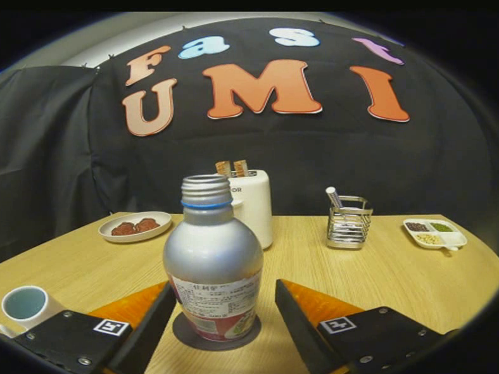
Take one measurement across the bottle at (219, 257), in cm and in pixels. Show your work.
True size ≈ 6.7 cm
Endpoints: (164, 251), (262, 263)
Size in the image = sqrt((262 - 164)^2 + (263 - 251)^2) = 99 px
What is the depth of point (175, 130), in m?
0.713
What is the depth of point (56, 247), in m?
0.487
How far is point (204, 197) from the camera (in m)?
0.121
